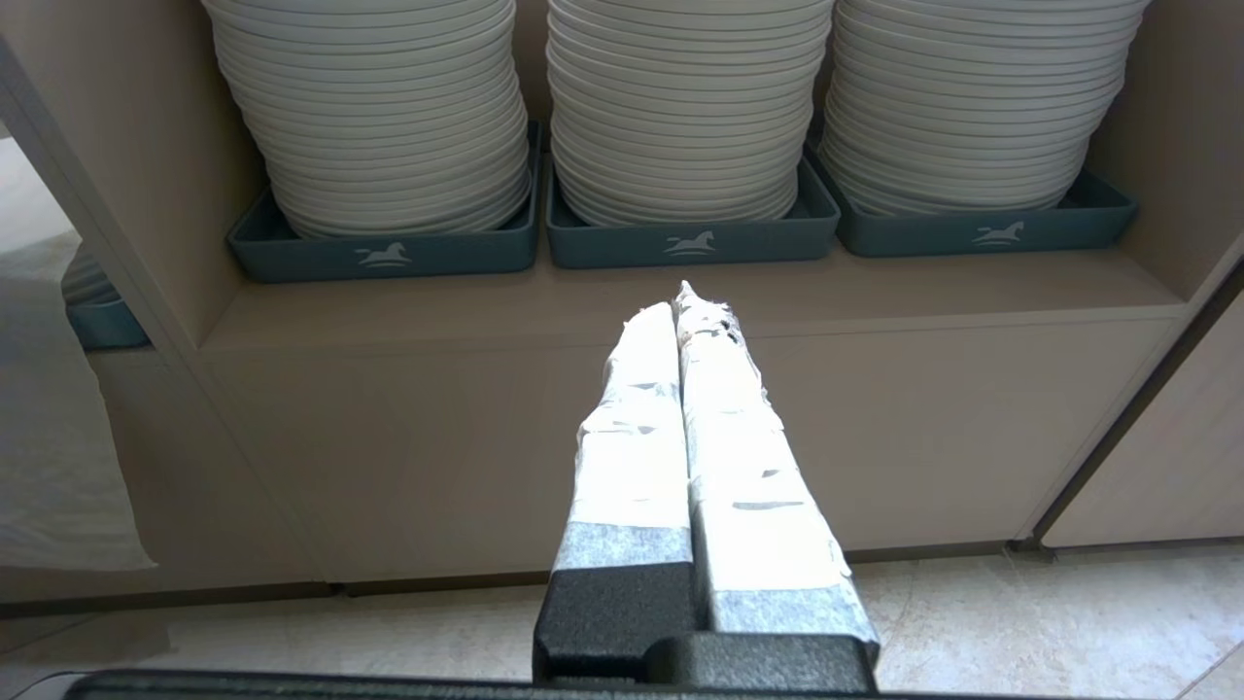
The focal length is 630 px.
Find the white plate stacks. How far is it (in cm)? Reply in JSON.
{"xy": [679, 107], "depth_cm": 46.7}
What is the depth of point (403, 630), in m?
0.700
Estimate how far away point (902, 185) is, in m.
0.546
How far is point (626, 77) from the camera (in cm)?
46.4
